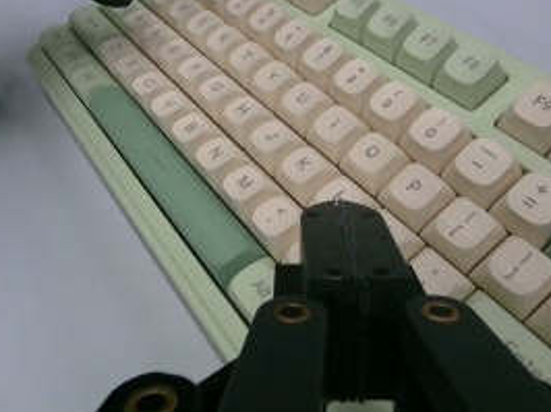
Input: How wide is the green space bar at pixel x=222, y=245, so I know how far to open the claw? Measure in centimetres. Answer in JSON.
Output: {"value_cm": 1.8}
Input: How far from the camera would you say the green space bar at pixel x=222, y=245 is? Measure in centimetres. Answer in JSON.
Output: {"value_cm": 14.5}
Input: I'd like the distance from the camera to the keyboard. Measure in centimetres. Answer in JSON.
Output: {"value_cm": 17.7}
